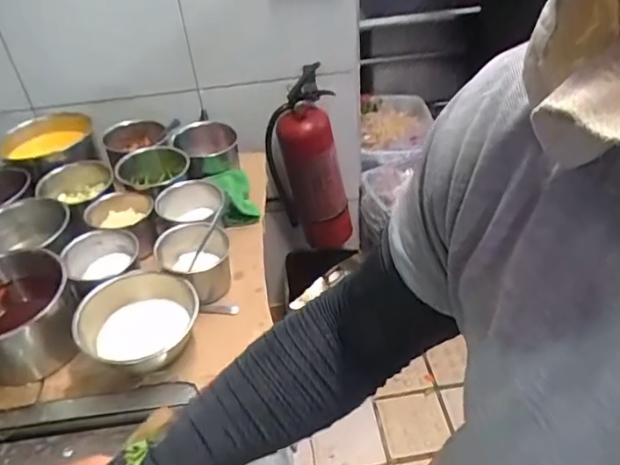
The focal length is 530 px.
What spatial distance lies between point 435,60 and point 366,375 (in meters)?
1.740

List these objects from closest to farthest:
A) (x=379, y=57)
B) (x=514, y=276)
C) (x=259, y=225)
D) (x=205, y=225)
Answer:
(x=514, y=276), (x=205, y=225), (x=259, y=225), (x=379, y=57)

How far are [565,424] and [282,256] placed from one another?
4.260ft

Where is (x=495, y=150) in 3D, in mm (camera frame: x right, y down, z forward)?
(88, -39, 251)

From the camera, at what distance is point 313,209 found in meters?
1.320

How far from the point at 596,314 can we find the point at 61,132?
3.767 feet

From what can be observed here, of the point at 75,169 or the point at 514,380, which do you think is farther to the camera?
the point at 75,169

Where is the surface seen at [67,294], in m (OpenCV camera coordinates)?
(-0.350, 0.089, 0.768)

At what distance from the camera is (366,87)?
5.456 feet

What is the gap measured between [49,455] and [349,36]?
0.958 meters

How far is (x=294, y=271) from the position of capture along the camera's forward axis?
1560 millimetres

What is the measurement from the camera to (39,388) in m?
0.763

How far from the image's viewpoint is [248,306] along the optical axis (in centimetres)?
85.7

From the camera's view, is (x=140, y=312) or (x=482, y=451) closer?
(x=482, y=451)

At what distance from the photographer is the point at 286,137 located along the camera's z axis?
117.2 cm

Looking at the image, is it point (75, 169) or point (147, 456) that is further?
point (75, 169)

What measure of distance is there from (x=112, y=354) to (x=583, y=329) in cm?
70.7

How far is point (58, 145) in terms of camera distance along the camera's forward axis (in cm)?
116.0

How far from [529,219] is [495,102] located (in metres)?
0.059

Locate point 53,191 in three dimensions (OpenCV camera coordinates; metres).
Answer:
(-0.494, -0.078, 1.024)

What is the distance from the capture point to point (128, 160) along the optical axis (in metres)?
1.028

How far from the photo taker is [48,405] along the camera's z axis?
0.742 m

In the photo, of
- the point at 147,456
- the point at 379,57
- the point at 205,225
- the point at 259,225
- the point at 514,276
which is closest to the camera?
the point at 514,276
